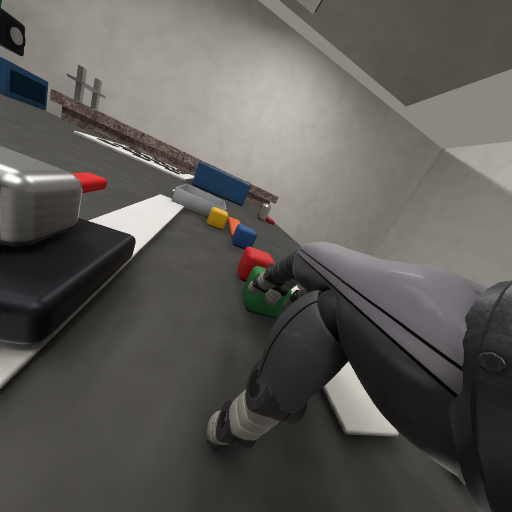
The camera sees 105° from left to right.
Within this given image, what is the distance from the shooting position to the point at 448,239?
14.111ft

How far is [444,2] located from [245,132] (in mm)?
3136

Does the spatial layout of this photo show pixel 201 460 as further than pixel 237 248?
No

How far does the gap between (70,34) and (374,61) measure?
5253 mm

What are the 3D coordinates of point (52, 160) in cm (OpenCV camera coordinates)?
(-50.0, -23.5, 48.0)

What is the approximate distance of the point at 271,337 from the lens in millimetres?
82

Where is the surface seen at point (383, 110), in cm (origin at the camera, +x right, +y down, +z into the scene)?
(291.6, -332.8, 446.4)

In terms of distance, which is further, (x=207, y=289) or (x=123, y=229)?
(x=123, y=229)

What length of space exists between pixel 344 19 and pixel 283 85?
1241 millimetres

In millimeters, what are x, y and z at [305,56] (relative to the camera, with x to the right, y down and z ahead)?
(974, -3924, 3839)

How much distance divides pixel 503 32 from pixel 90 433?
4.885 m

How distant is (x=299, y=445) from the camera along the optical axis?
134mm

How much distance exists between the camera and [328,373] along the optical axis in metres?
0.071

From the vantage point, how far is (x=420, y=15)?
8.696ft

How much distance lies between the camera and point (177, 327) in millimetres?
180

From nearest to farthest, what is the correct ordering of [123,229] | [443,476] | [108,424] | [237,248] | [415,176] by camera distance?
[108,424] < [443,476] < [123,229] < [237,248] < [415,176]

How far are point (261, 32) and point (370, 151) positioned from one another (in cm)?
333.1

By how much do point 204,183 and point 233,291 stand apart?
45.79 inches

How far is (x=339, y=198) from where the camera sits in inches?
200.68

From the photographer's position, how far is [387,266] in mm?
62

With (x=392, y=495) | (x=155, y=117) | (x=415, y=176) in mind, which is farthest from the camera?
(x=415, y=176)

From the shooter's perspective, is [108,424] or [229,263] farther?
[229,263]

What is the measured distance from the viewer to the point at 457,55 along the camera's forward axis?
9.553 ft
